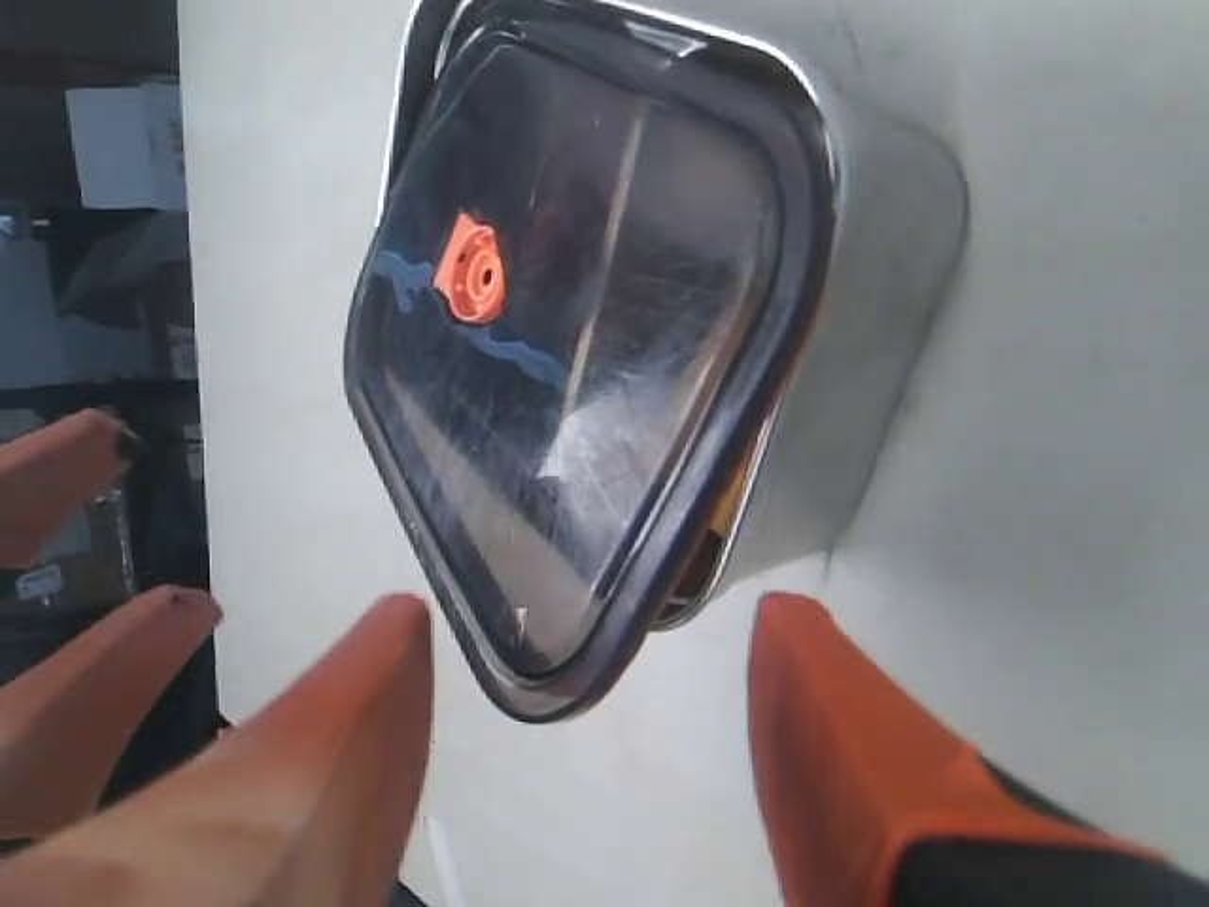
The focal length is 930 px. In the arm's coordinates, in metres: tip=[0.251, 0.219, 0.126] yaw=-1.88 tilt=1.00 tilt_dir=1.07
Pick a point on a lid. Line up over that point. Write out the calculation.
Lid: pixel (588, 361)
Going straight down, the gripper lands at: (1154, 506)
Gap right in the picture ≈ -0.099 m
Gap up in the picture ≈ 0.023 m
Picture right, in the arm's axes = (cos(yaw), sin(yaw)) = (cos(-1.88), sin(-1.88)) = (-0.304, -0.953)
Picture up, in the arm's axes = (-sin(yaw), cos(yaw)) = (0.953, -0.304)
Move = gap right × picture right + gap up × picture up = -0.099 × (-0.304, -0.953) + 0.023 × (0.953, -0.304) = (0.052, 0.087) m
Goal = tip + move = (0.251, 0.219) + (0.052, 0.087) = (0.303, 0.306) m
Distance to move = √(0.052² + 0.087²) = 0.101 m
Lined up to begin with (within 0.02 m)? 0.101 ≥ 0.02, so no
